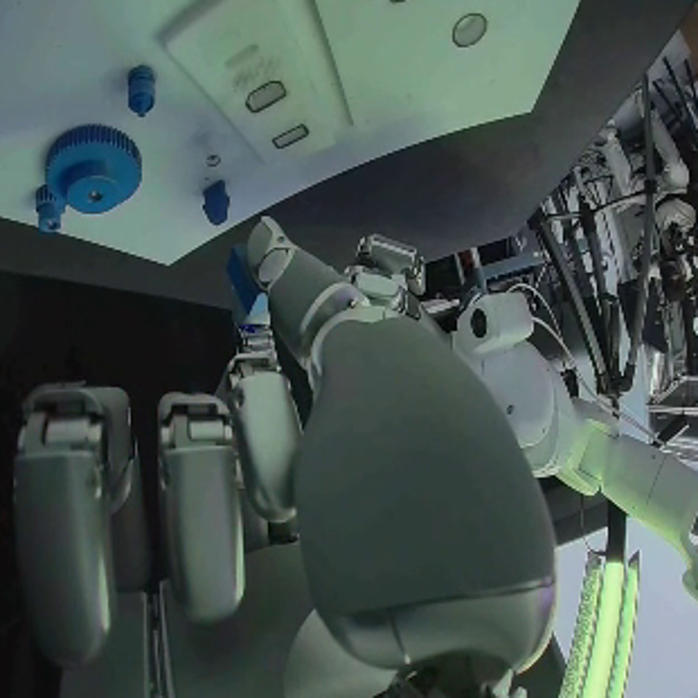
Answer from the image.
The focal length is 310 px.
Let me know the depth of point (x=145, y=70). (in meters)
0.102 m

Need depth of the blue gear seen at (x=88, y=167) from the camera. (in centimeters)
11.9 cm

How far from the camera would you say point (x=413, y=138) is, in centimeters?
22.8 cm

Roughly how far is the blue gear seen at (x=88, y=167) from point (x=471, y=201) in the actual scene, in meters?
0.426 m

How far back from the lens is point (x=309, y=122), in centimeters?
17.6 cm

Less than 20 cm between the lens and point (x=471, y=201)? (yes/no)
No

